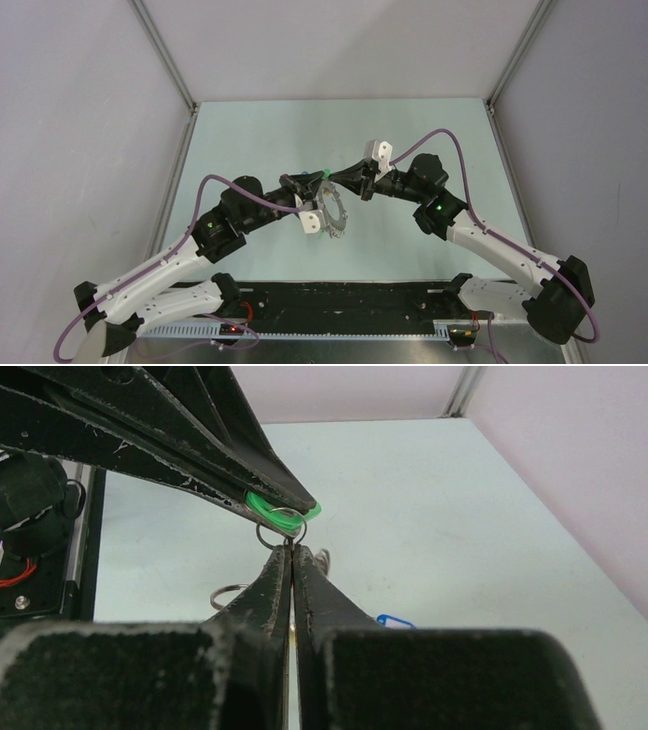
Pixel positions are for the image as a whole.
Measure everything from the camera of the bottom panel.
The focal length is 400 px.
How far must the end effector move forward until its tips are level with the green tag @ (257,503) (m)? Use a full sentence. In the gripper's forward direction, the gap from the tips to the green tag @ (257,503) measures 0.011 metres.
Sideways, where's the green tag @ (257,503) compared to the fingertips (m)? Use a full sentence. The TCP must translate sideways to align with the green tag @ (257,503), by 0.013 metres left.
